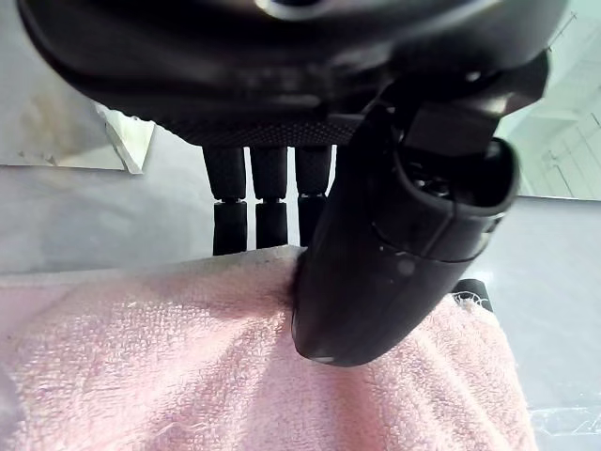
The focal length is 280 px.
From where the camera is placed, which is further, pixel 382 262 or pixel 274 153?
pixel 274 153

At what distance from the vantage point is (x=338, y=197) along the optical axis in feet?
0.21

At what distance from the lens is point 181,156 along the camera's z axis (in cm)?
24.9

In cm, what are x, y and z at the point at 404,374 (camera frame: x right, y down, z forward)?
(2.9, 4.4, 9.1)

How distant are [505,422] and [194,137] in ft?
0.42

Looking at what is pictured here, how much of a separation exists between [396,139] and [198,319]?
2.86 inches

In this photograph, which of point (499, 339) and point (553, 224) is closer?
point (499, 339)

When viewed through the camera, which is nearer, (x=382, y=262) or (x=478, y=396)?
(x=382, y=262)

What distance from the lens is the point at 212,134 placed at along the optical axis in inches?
2.76

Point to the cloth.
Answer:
(281, 377)

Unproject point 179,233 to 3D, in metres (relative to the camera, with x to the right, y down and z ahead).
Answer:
(-0.100, -0.003, 0.214)

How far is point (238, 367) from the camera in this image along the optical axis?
86 millimetres

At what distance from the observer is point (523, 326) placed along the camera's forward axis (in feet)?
0.69

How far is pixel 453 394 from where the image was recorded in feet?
0.30

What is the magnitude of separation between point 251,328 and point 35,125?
0.21 m

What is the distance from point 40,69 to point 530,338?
13.68 inches

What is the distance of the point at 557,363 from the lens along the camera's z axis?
19.9 centimetres

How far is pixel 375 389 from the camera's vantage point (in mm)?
89
